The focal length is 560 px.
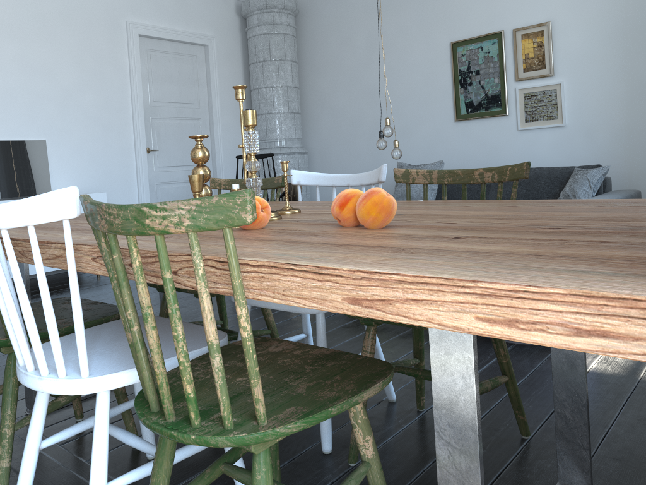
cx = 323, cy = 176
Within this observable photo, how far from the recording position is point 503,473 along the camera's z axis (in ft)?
4.88

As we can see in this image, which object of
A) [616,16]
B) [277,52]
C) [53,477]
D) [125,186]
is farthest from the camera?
[277,52]

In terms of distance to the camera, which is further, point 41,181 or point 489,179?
point 41,181

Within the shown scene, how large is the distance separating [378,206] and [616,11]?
4.56 meters

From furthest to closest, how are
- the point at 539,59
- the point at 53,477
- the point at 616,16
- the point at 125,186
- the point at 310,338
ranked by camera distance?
the point at 125,186, the point at 539,59, the point at 616,16, the point at 310,338, the point at 53,477

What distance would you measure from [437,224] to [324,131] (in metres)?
5.75

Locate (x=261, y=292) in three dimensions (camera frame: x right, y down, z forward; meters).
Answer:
(-0.09, 0.17, 0.83)

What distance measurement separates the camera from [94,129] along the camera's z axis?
548cm

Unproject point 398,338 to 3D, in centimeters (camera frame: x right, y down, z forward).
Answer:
(36, 78, 266)

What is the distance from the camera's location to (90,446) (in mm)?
1778

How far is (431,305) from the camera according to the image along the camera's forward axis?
0.64 metres

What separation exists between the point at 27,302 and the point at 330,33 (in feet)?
19.6

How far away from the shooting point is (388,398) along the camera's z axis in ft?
6.45

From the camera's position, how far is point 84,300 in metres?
1.90

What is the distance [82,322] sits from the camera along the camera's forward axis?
1142 mm

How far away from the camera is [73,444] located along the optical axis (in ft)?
5.90

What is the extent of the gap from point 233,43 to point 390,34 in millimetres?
2000

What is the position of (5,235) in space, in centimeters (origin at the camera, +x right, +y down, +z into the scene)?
(-64, 12, 113)

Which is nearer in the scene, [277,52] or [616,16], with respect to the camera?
[616,16]

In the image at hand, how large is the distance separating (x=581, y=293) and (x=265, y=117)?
6.27 meters

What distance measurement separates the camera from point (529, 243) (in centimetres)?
85

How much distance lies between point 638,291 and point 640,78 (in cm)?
485

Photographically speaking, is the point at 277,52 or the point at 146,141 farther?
the point at 277,52
